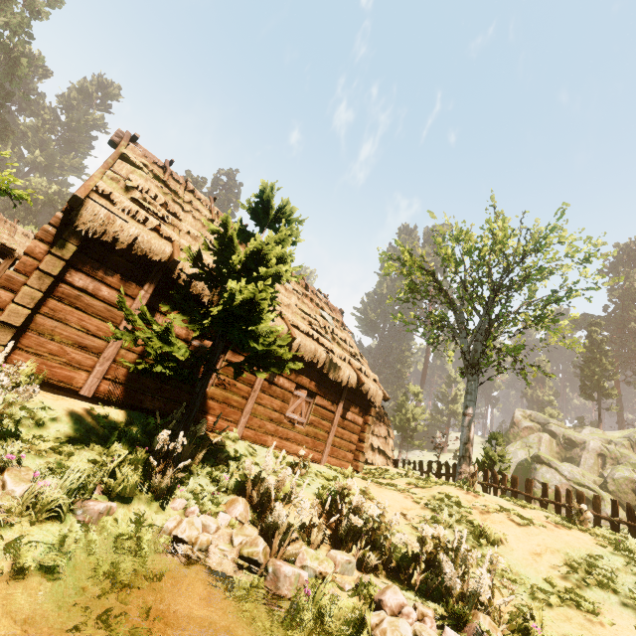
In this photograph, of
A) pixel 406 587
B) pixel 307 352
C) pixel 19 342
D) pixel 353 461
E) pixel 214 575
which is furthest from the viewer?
pixel 353 461

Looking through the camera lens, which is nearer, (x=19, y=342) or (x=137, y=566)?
(x=137, y=566)

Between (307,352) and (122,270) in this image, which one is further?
(307,352)

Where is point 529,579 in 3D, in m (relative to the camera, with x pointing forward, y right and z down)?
(6.71, 4.45, 5.52)

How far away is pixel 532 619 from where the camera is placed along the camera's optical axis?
5.09 m

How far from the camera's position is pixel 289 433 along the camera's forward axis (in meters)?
10.6

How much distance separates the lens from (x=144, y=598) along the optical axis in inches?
132

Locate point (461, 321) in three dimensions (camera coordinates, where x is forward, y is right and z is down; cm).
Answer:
(1841, 831, 20)

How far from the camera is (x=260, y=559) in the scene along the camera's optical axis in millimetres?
4379

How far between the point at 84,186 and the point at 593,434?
174ft

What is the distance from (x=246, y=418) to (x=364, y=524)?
452 cm

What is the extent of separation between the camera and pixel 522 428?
144ft

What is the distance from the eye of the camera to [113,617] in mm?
2949

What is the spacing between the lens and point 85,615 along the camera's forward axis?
2871 millimetres

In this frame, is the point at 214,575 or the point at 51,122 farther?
the point at 51,122

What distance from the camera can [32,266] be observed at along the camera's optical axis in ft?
20.2

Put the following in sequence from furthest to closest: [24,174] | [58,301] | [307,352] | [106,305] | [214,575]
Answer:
1. [24,174]
2. [307,352]
3. [106,305]
4. [58,301]
5. [214,575]

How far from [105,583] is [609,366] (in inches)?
2328

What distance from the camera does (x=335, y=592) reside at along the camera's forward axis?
441 centimetres

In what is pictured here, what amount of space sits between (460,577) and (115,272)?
897cm

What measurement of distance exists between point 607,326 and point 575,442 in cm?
3623

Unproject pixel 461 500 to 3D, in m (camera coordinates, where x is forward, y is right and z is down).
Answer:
(9.53, 4.30, 5.47)

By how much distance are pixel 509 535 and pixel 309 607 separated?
691 centimetres
